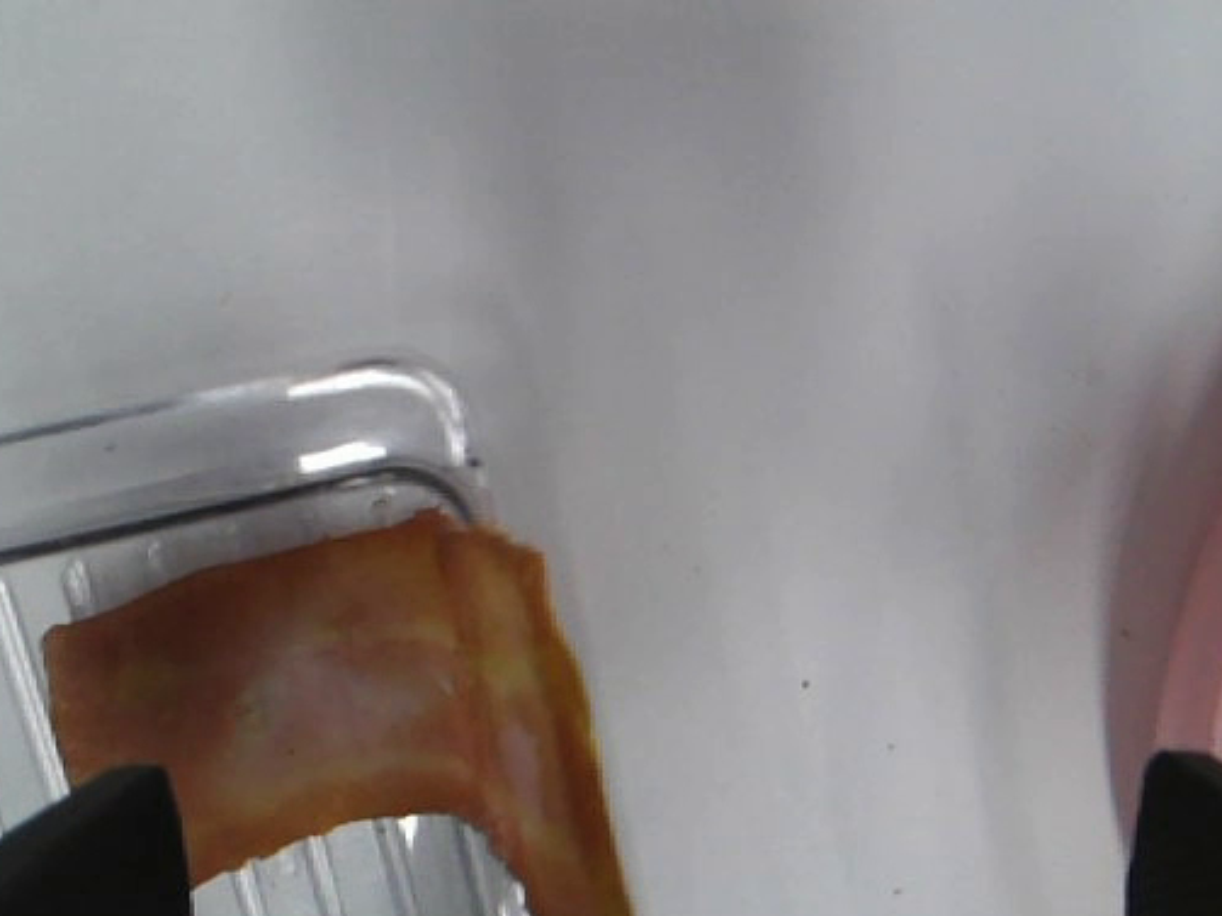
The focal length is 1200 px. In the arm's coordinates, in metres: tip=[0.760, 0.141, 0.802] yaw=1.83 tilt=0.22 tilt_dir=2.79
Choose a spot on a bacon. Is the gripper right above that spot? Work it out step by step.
Bacon: pixel (380, 674)
Spot straight below the gripper: (595, 650)
Gap right in the picture ~ -0.032 m
Gap up in the picture ~ -0.001 m
Picture right, in the arm's axes = (cos(yaw), sin(yaw)) = (cos(1.83), sin(1.83)) = (-0.256, 0.967)
Picture up, in the arm's axes = (-sin(yaw), cos(yaw)) = (-0.967, -0.256)
Move = gap right * picture right + gap up * picture up = -0.032 * (-0.256, 0.967) + (-0.001) * (-0.967, -0.256) = (0.009, -0.031) m
Goal = tip + move = (0.760, 0.141) + (0.009, -0.031) = (0.769, 0.110) m
Distance to move = sqrt(0.009**2 + (-0.031)**2) = 0.032 m
Lined up (within 0.02 m)? 0.032 >= 0.02, so no
